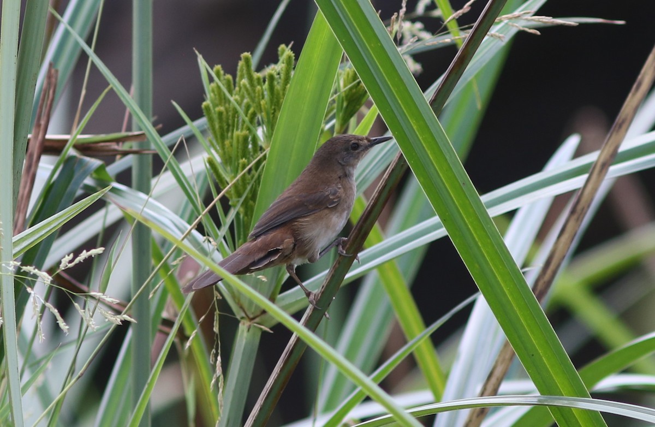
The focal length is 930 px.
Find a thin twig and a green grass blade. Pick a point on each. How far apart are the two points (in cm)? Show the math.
Thin twig: at (35, 148), depth: about 52.9 cm
Green grass blade: at (138, 119), depth: about 50.2 cm
Difference across the image: about 6.7 cm
Depth difference = 52.9 - 50.2 = 2.7 cm
Total distance = sqrt(difference across the image^2 + depth difference^2) = sqrt(6.7^2 + 2.7^2) = 7.2 cm
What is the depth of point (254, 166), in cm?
54.3
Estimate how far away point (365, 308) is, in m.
0.686
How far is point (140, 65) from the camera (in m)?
0.515
